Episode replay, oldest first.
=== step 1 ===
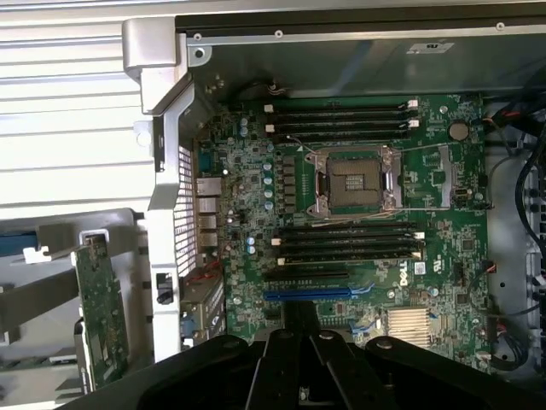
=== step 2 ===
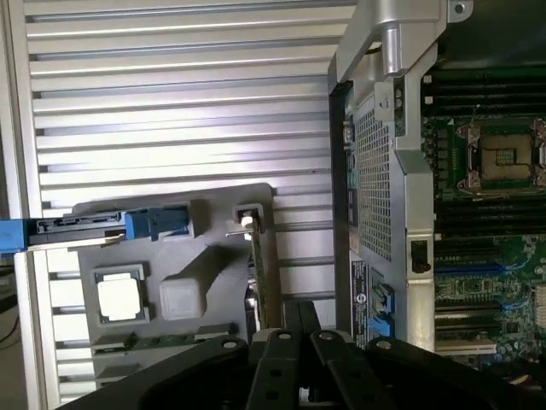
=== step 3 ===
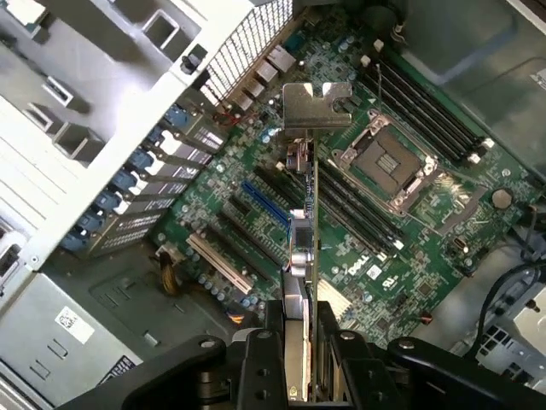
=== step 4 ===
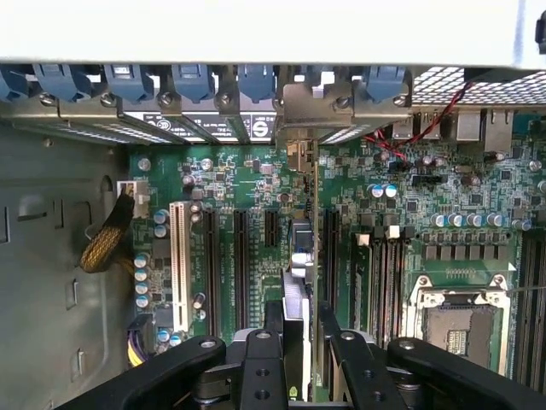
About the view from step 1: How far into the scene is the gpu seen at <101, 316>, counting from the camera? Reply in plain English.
That's 318 mm.
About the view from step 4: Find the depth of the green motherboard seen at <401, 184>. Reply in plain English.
I'd say 231 mm.
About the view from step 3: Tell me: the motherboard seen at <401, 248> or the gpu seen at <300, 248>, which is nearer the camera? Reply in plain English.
Looks like the gpu.
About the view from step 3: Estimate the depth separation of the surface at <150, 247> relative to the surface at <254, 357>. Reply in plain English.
The surface at <150, 247> sits 279 mm further back.
